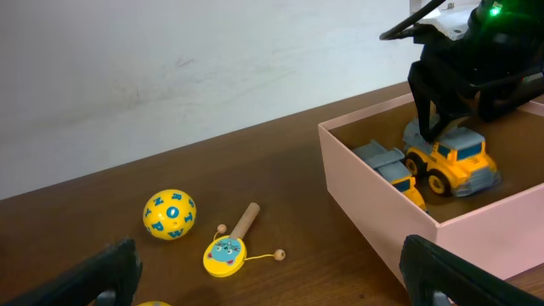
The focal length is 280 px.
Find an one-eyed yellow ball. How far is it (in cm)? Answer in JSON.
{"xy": [171, 207], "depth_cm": 33.1}
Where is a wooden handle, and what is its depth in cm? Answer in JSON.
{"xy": [246, 220], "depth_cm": 34.6}
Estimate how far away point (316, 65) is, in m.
0.597
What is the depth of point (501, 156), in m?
0.300
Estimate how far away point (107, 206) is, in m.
0.473
